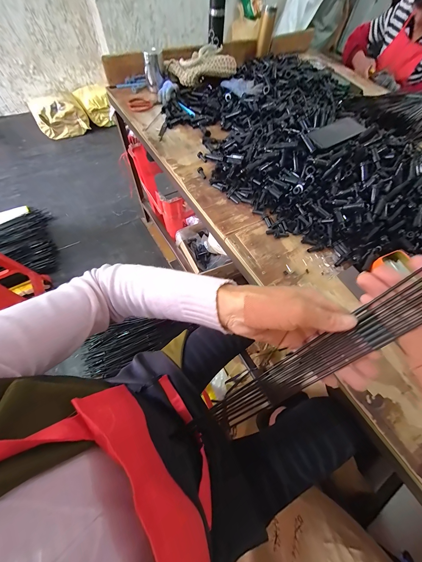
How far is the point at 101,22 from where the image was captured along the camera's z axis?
1698 mm

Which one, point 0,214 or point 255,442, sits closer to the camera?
point 255,442

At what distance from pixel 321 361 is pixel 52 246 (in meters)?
1.535

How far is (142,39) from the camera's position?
6.187ft

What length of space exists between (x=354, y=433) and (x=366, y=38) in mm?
1782

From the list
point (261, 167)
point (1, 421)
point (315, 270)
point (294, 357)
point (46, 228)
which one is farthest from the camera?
point (46, 228)

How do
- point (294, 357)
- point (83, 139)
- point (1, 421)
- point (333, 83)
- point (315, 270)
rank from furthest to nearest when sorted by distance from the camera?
point (83, 139) > point (333, 83) > point (315, 270) > point (294, 357) > point (1, 421)

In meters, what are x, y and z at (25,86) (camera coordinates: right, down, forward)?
(-1.532, -1.613, 1.784)

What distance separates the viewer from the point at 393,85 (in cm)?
108.1

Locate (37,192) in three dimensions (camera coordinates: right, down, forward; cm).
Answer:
(-119.3, -61.2, 148.7)

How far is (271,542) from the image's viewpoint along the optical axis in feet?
2.001

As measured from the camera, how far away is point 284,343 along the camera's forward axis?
243 millimetres

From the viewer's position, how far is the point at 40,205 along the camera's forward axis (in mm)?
1494

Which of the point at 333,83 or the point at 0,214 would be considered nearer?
the point at 333,83

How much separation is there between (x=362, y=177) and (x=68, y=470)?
76.6cm

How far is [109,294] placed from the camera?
1.035 ft

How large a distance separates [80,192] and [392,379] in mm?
1913

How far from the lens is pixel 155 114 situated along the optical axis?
0.787 metres

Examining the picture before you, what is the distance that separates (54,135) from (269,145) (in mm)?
2023

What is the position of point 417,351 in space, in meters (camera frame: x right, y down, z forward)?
(0.181, 0.062, 0.189)

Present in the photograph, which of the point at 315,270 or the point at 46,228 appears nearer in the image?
the point at 315,270

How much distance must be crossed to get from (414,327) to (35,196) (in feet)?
6.534

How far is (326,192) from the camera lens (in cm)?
57.4
